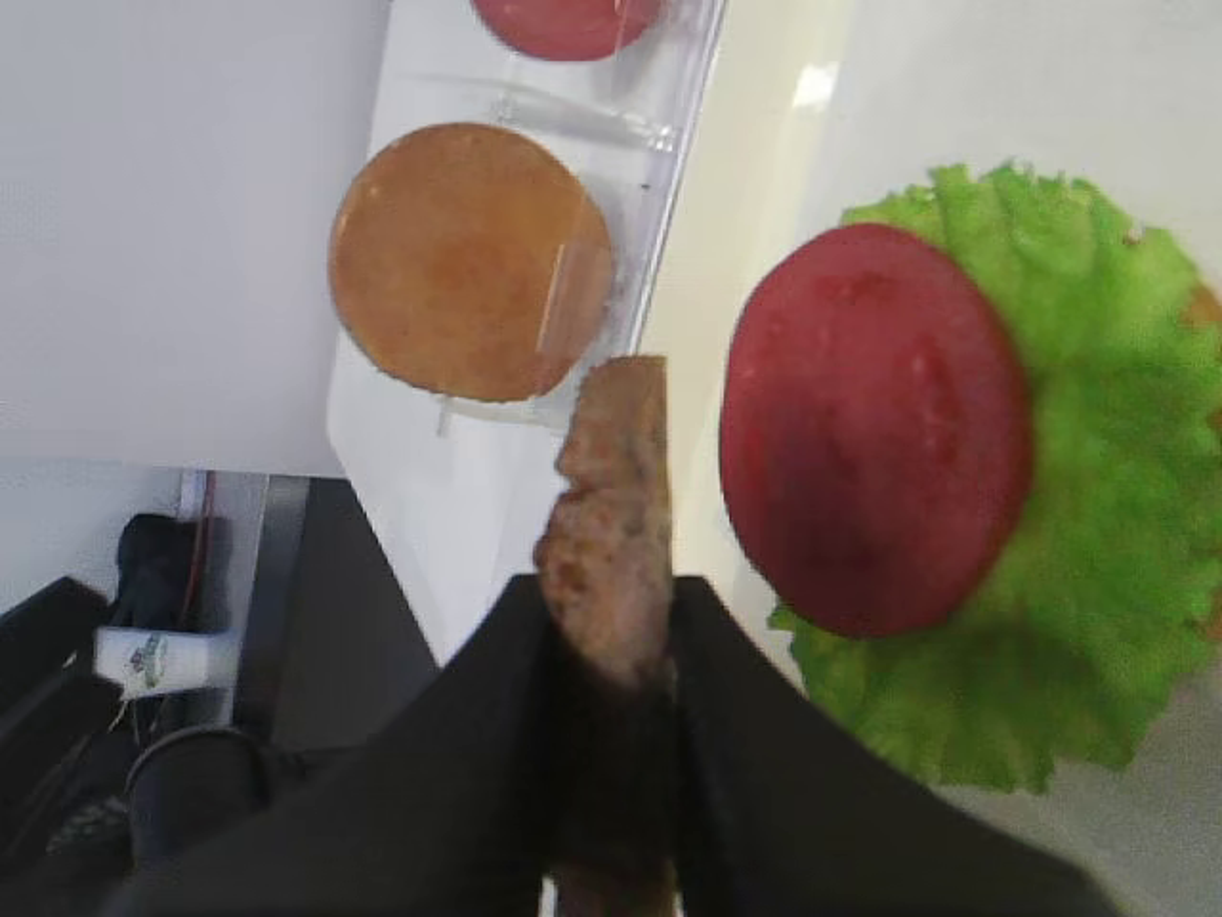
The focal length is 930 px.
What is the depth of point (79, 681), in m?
0.349
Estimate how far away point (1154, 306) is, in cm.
14.1
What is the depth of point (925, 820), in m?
0.065
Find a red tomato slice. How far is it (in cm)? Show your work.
Location: (875, 411)
Edges: (876, 226), (876, 635)
Span in the image = 635 − 226 = 409 px
True span ≈ 7.9 cm
Distance from the camera = focal length × true span ÷ span in the image = 930 × 7.9 ÷ 409 = 18.0 cm
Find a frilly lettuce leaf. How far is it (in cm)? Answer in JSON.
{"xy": [1058, 663], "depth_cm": 15.4}
